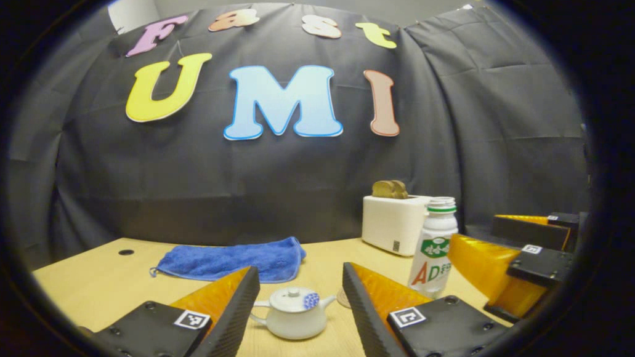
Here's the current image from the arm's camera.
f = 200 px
Input: Please tell me the depth of the blue towel at (231, 259) as seen from the camera. Answer in millimeters.
Output: around 437 mm
Input: Please tell me the depth of the bottle at (433, 252) as seen from the camera. Answer in millimeters.
Output: around 209 mm
Input: Please tell me the depth of the white teapot at (294, 314) as seen from the camera. Answer in millimeters.
Output: around 194 mm
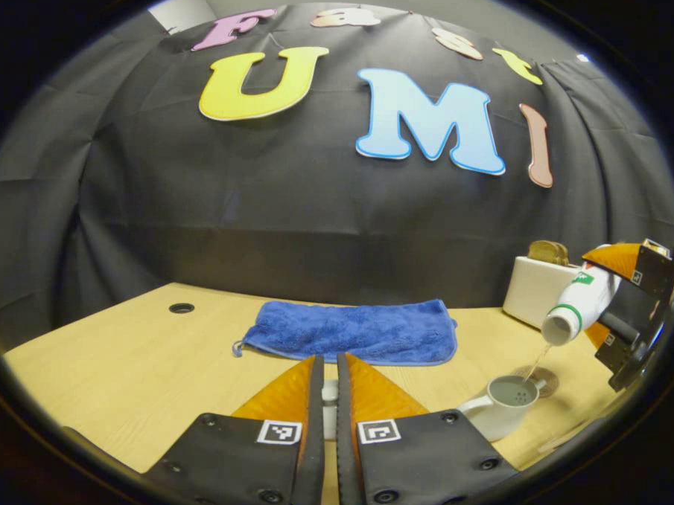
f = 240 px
Input: Please tell me the depth of the blue towel at (356, 332) as seen from the camera. Answer in millimeters.
Output: around 393 mm
Input: Please tell me the depth of the point at (506, 234) as seen from the camera. Answer in millimeters.
Output: around 569 mm
Input: Please tell me the depth of the point at (223, 207) as seen from the camera. Answer in millimeters.
Output: around 552 mm
